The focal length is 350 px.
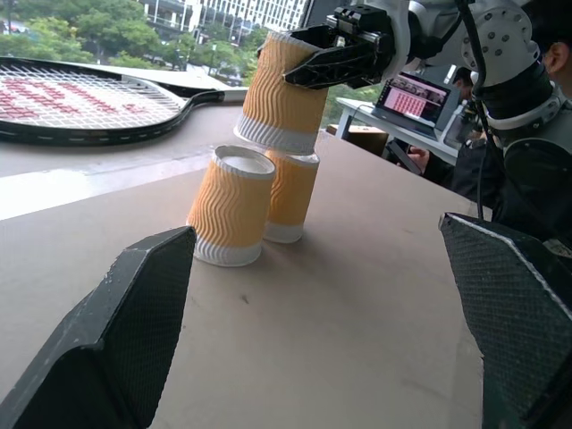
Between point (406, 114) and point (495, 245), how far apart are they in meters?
1.362

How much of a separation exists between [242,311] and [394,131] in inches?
42.09

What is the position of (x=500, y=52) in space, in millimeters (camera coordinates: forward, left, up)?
(323, -194, 150)

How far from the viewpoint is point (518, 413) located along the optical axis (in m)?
0.068

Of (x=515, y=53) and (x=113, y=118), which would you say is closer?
(x=515, y=53)

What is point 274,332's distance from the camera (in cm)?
25.1

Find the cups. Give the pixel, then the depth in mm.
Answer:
(230, 207), 274 mm

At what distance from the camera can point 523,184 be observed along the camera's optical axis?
15.28 inches

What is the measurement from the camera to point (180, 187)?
15.13 inches

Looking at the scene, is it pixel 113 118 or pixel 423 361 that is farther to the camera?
pixel 113 118

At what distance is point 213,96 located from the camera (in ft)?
2.227

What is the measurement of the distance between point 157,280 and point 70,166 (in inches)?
13.27

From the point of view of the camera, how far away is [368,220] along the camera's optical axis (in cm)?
47.1

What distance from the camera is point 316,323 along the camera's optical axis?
0.894 ft

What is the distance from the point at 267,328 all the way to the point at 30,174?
0.828 ft

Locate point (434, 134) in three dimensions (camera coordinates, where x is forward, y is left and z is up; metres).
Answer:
(1.228, -0.509, 0.281)

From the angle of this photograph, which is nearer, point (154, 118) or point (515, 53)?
point (515, 53)

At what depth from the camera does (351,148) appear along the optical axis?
2.539 ft

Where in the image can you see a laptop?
(411,96)
